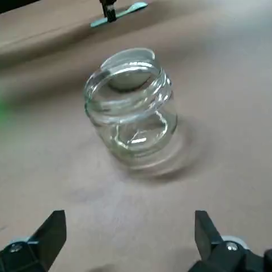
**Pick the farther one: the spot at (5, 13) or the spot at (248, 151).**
the spot at (5, 13)

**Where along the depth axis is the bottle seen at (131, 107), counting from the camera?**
0.184 meters

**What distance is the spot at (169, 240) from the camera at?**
0.156 meters

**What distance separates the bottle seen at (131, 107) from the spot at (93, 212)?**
0.096 meters

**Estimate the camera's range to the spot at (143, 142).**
0.209 meters

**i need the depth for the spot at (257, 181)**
0.168 meters

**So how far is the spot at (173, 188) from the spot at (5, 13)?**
1.349 meters

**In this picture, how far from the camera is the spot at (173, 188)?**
0.185 meters

